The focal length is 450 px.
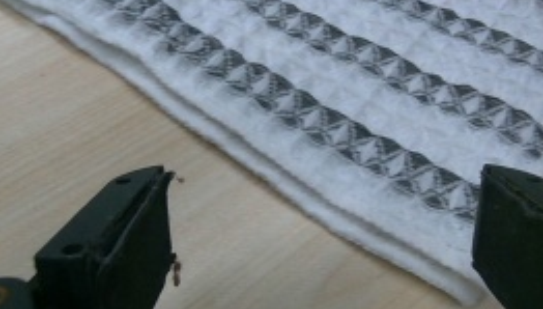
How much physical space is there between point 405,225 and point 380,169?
2.0 centimetres

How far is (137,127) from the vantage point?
0.488 feet

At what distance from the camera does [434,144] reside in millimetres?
149

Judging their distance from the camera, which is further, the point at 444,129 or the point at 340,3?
the point at 340,3

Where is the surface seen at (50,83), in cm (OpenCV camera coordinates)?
(-7.5, -2.4, 15.6)

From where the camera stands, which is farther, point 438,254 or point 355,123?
point 355,123

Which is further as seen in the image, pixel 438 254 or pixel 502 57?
pixel 502 57

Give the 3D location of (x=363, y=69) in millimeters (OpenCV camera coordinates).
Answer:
(34, -31, 163)

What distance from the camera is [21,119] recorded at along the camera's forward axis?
0.148 meters

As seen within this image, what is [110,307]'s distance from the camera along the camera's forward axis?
0.069m

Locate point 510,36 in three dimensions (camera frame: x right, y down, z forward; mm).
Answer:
(95, -47, 175)

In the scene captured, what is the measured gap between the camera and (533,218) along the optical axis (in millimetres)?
76

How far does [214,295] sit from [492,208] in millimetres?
74

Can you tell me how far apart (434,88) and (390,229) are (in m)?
0.060

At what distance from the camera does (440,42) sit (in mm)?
173

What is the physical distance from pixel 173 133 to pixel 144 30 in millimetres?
44

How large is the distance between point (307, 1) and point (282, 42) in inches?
0.98

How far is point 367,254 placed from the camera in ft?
0.429

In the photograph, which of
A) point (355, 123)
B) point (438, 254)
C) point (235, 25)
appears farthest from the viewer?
point (235, 25)

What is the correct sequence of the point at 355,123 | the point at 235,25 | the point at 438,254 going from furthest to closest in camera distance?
the point at 235,25, the point at 355,123, the point at 438,254

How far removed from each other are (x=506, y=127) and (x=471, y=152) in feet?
0.063

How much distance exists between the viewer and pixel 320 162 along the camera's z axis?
0.469ft

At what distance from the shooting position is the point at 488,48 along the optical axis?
17.2 cm
